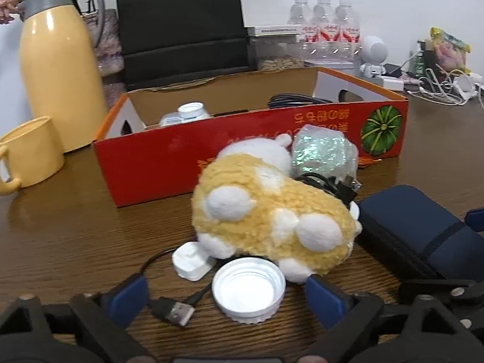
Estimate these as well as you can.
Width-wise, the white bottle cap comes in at 1.6 in.
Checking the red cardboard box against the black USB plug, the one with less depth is the black USB plug.
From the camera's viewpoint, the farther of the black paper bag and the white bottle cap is the black paper bag.
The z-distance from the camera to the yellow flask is 14.2 in.
